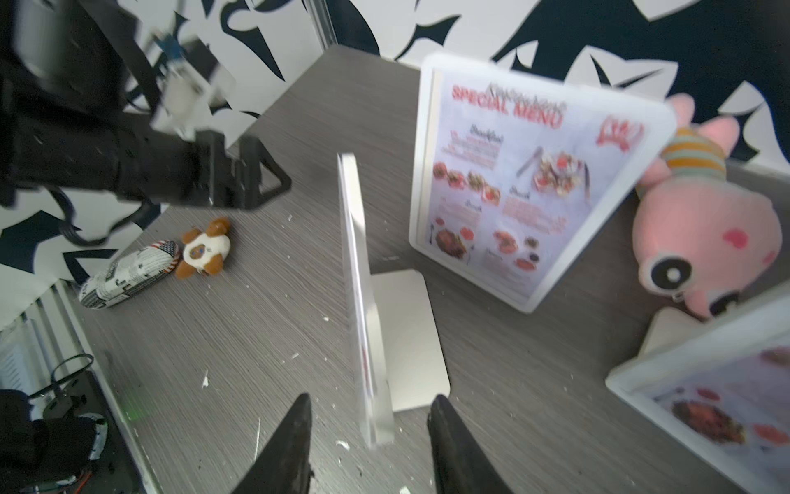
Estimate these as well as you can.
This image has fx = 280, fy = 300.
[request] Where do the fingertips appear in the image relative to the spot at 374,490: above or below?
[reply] In the image, the fingertips are above the spot at 374,490.
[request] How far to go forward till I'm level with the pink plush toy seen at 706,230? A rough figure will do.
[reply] The forward distance from the fingertips along the approach axis to the pink plush toy seen at 706,230 is 17 centimeters.
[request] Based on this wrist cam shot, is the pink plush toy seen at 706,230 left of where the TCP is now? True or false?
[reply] false
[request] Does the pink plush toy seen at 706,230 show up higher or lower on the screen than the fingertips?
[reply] In the photo, the pink plush toy seen at 706,230 appears higher than the fingertips.
